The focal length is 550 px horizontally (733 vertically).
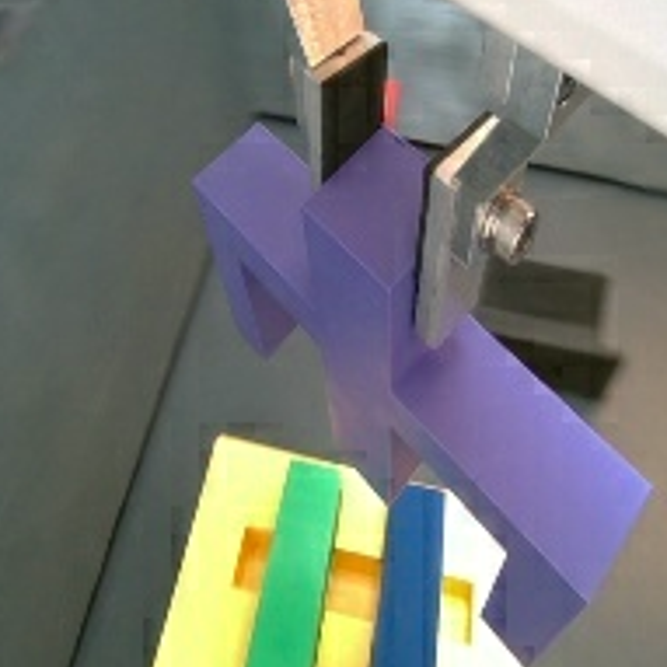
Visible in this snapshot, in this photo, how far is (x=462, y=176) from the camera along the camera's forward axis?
0.117 m

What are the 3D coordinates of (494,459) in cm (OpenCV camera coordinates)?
(4.6, 2.7, 15.2)

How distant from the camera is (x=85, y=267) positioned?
45.5 cm

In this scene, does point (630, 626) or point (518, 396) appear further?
point (630, 626)

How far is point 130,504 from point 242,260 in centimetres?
29.3

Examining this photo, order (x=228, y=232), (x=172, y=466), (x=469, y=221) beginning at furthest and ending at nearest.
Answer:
(x=172, y=466) > (x=228, y=232) > (x=469, y=221)

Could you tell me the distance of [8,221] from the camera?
416 millimetres

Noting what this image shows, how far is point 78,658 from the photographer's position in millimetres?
387

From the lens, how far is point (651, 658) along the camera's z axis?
1.249ft

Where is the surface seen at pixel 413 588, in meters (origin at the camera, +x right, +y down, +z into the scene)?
(0.049, 0.117, 0.328)

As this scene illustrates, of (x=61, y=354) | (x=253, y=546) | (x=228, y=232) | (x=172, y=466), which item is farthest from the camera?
(x=172, y=466)

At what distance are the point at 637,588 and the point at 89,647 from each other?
0.412 meters

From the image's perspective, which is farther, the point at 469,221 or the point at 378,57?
the point at 378,57

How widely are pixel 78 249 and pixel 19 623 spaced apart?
0.216 metres

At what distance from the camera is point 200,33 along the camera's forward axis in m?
0.621

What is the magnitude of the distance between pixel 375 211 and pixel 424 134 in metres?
0.529

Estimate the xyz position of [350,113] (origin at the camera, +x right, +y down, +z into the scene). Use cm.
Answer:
(0.5, -4.5, 15.0)

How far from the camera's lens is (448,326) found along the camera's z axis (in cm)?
14.8

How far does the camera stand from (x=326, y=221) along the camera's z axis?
147 millimetres

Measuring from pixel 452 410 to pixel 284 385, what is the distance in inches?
13.61

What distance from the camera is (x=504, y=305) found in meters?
0.525

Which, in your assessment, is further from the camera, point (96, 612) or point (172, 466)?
point (172, 466)

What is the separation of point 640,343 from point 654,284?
0.066m
